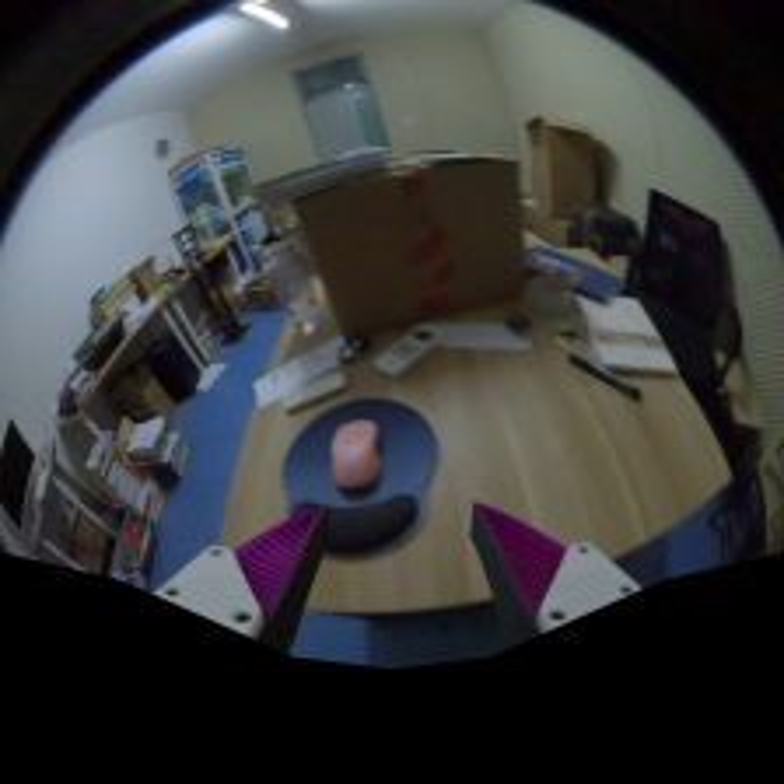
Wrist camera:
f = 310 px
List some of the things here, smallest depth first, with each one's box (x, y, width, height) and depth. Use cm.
1. pink computer mouse: [332, 420, 50, 70]; 39.3 cm
2. black pen: [556, 340, 84, 59]; 42.1 cm
3. dark blue mouse pad: [284, 399, 154, 123]; 42.3 cm
4. white notebook: [578, 298, 98, 76]; 44.5 cm
5. cardboard box: [294, 158, 231, 178]; 49.8 cm
6. white remote control: [284, 368, 62, 45]; 53.8 cm
7. white remote control: [374, 326, 64, 52]; 55.3 cm
8. white paper sheet: [430, 322, 102, 28]; 57.8 cm
9. clear plastic bottle: [262, 238, 56, 94]; 57.9 cm
10. white paper sheet: [256, 336, 87, 70]; 58.7 cm
11. cardboard box: [133, 259, 31, 42]; 174.5 cm
12. cardboard box: [522, 200, 48, 48]; 179.8 cm

